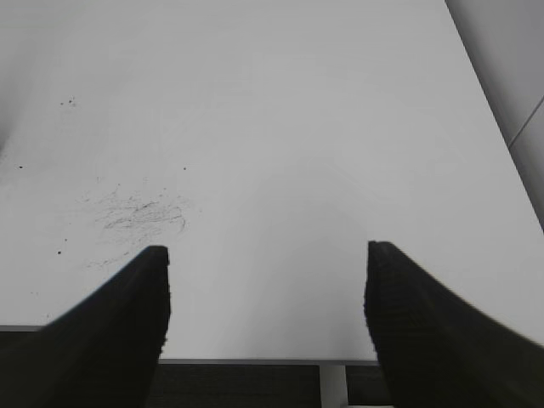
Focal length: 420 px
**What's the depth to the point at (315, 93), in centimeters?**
51.2 cm.

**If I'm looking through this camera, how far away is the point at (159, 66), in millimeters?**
535 mm.

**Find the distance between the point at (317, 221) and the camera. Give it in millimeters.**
404 mm.

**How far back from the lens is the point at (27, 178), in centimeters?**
42.8 cm.

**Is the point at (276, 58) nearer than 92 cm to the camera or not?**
Yes.

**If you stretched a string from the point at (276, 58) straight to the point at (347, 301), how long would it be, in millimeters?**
335 mm.

